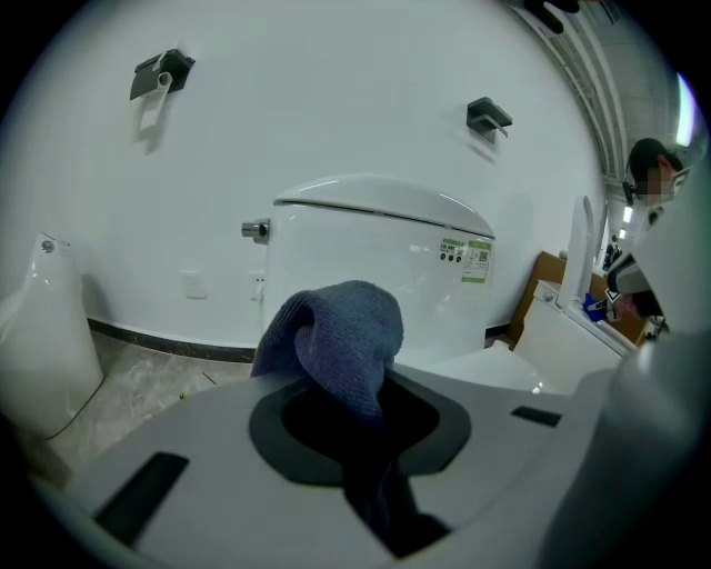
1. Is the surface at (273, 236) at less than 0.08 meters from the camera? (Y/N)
N.
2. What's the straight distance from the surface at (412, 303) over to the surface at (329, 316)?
0.195 meters.
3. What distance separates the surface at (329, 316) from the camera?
0.074 meters.
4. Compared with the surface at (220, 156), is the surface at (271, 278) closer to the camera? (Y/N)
Y.
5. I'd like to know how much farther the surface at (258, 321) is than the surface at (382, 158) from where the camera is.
0.114 meters.
